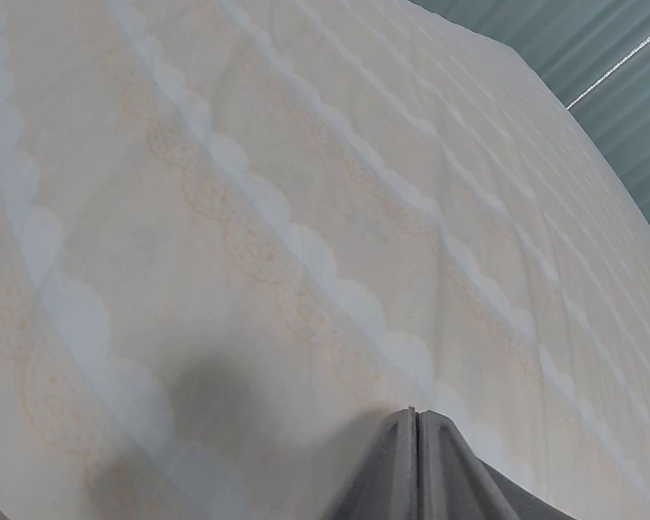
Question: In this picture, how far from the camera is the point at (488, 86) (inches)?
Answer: Around 15.2 in

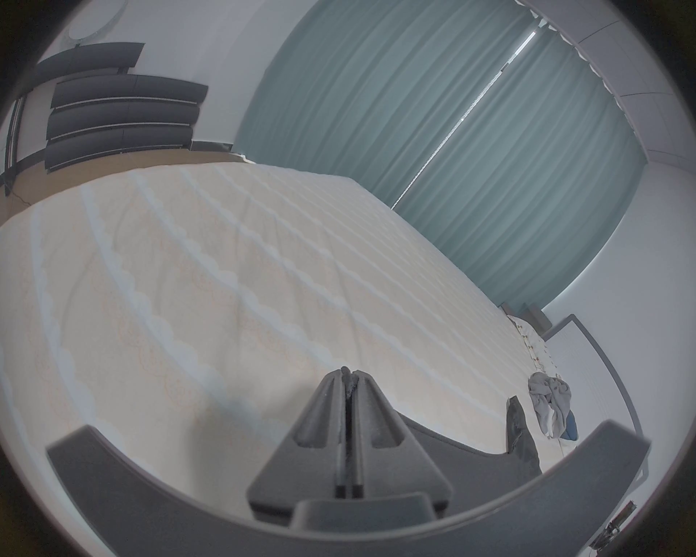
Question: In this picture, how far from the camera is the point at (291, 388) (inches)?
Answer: Around 5.1 in

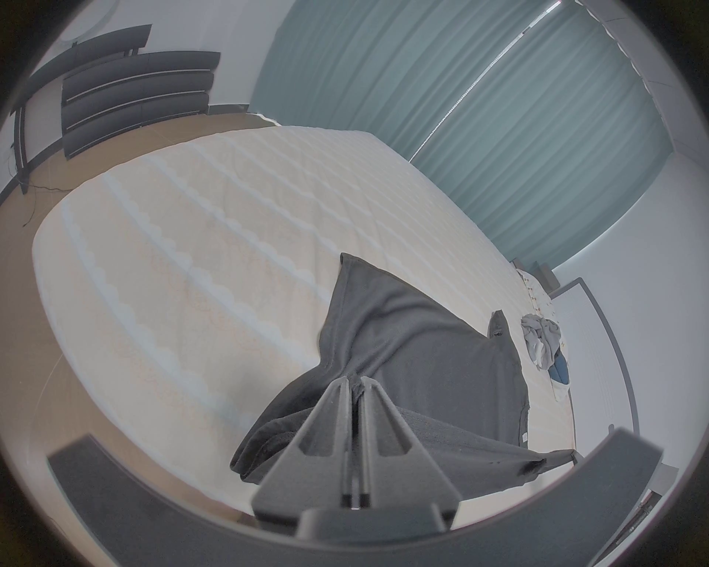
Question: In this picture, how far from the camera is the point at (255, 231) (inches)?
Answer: Around 8.7 in

